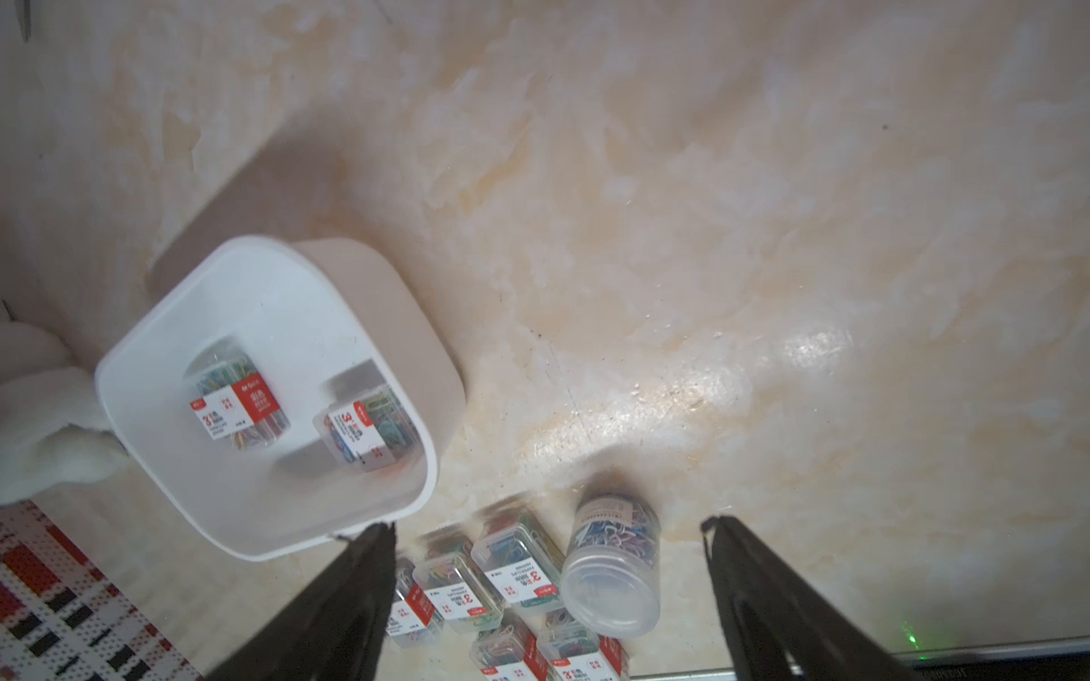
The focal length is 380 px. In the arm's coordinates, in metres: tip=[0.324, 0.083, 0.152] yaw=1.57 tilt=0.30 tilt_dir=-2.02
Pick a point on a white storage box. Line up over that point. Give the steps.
White storage box: pixel (315, 306)
Spot straight below the gripper: (615, 344)
Error right in the picture ≈ -0.210 m
Error up in the picture ≈ 0.008 m
Picture right, in the arm's axes = (cos(yaw), sin(yaw)) = (cos(1.57), sin(1.57)) = (0.001, 1.000)
Picture up, in the arm's axes = (-sin(yaw), cos(yaw)) = (-1.000, 0.001)
Move = error right × picture right + error up × picture up = -0.210 × (0.001, 1.000) + 0.008 × (-1.000, 0.001) = (-0.008, -0.210) m
Target = tip + move = (0.324, 0.083) + (-0.008, -0.210) = (0.316, -0.127) m
Length of the move = √((-0.008)² + (-0.210)²) = 0.210 m
Lined up to begin with (within 0.02 m)? 0.210 ≥ 0.02, so no
